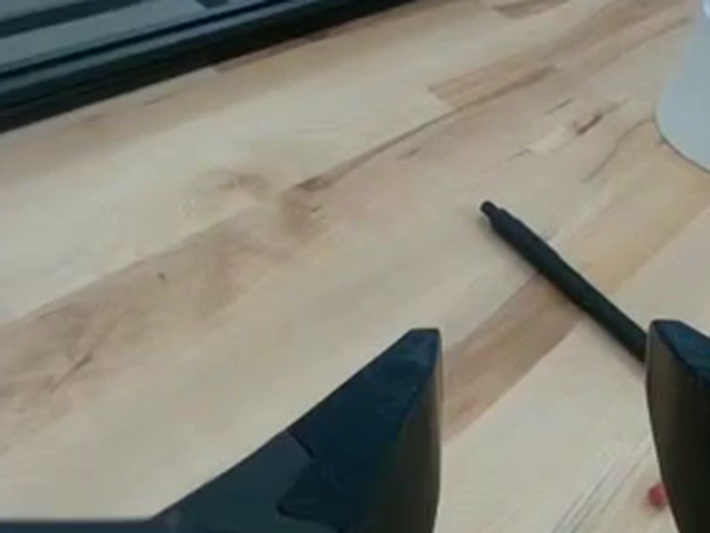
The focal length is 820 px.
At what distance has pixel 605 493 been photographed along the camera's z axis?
0.277 m

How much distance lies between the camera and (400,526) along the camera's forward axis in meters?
0.078

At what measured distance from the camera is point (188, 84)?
0.412 meters

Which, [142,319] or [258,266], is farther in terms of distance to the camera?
[258,266]

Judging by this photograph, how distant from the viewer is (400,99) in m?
0.433

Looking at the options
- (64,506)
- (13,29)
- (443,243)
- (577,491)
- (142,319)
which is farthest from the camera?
(13,29)

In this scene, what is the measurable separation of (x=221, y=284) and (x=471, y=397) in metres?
0.104

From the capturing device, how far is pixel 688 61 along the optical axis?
0.424 m

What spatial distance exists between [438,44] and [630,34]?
152 mm

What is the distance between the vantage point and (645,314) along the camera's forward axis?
342mm

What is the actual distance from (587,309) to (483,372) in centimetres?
6.0

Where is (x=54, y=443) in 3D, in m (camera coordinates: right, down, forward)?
(-0.090, 0.054, 0.267)

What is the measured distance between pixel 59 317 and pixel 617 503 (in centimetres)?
20.3

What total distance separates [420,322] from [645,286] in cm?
10.9

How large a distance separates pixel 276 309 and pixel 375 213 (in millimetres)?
72

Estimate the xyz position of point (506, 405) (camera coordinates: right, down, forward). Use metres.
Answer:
(0.056, 0.051, 0.298)

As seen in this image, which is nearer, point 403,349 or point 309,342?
point 403,349

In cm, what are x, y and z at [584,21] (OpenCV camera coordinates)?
(15.9, -16.9, 54.3)

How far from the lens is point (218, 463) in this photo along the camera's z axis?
268mm

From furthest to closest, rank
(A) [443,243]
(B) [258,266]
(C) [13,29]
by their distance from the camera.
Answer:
(C) [13,29]
(A) [443,243]
(B) [258,266]

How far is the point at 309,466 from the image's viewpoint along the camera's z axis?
70 mm

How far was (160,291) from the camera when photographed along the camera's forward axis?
1.037 feet

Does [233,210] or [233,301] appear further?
[233,210]
